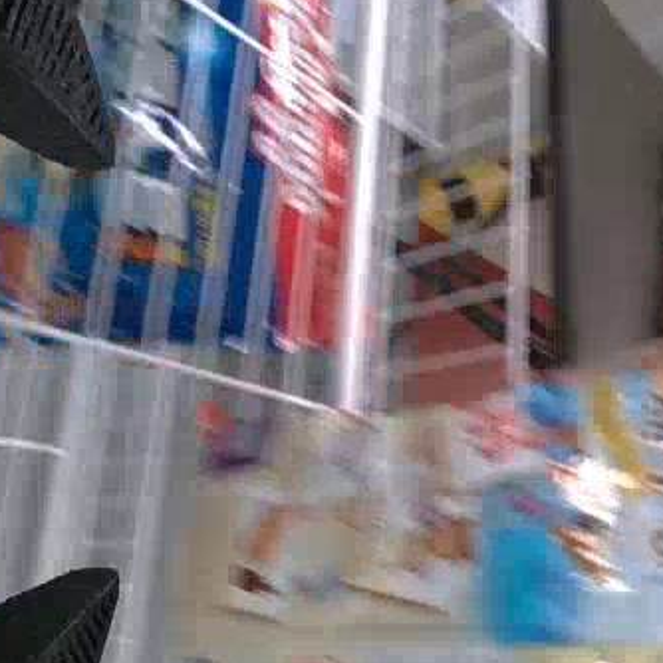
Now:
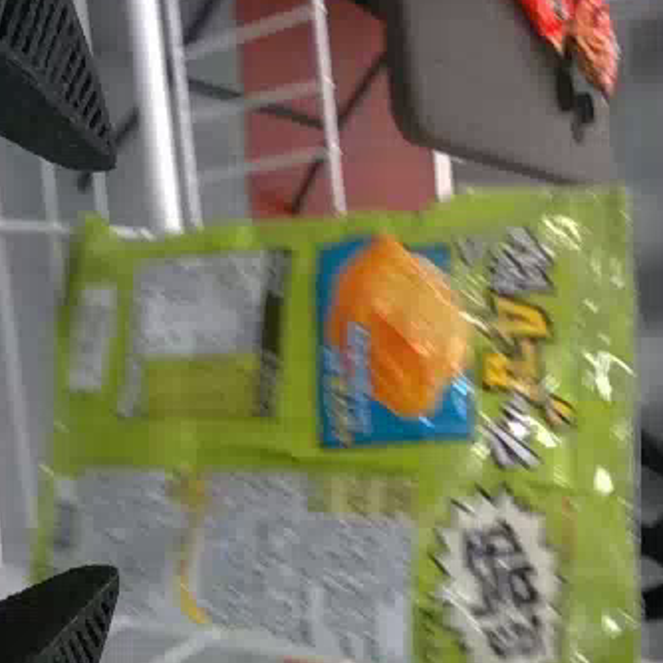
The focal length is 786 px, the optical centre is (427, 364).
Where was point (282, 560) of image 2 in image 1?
out of view
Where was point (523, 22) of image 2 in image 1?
out of view
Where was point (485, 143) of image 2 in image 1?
hidden
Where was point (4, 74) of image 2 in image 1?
on the gripper
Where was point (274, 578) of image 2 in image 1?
out of view
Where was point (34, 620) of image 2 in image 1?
on the gripper
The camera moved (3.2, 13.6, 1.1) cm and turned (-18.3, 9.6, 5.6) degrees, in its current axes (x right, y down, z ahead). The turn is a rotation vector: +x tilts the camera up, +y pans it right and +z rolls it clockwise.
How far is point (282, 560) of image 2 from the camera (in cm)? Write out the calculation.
Match in image 1: out of view, so can't triangulate
Depth ≈ 23.5 cm
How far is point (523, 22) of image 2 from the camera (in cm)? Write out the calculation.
Match in image 1: out of view, so can't triangulate
Depth ≈ 115.0 cm
